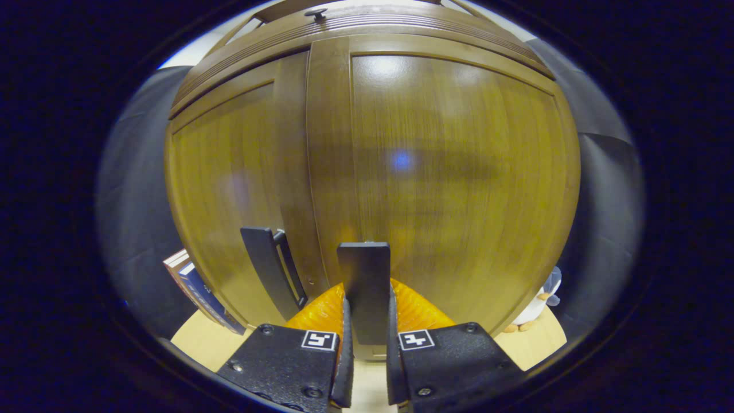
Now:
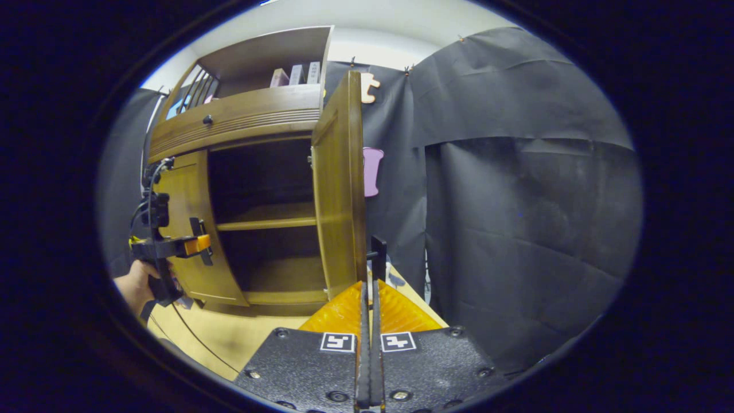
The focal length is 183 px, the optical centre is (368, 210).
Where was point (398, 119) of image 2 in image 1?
hidden
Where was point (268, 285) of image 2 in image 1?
hidden
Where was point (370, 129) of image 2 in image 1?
hidden
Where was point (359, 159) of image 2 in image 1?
moved
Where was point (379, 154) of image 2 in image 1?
hidden
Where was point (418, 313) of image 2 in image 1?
on the gripper
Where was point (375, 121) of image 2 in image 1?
hidden
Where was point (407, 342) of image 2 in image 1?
on the gripper
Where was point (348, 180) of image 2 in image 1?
moved
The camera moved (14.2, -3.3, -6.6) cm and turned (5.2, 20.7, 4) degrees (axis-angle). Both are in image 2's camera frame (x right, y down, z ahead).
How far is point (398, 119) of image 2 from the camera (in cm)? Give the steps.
Match in image 1: hidden, so can't triangulate
Depth by eye ~ 106.3 cm
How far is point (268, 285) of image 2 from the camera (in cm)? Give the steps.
Match in image 1: hidden, so can't triangulate
Depth by eye ~ 52.5 cm
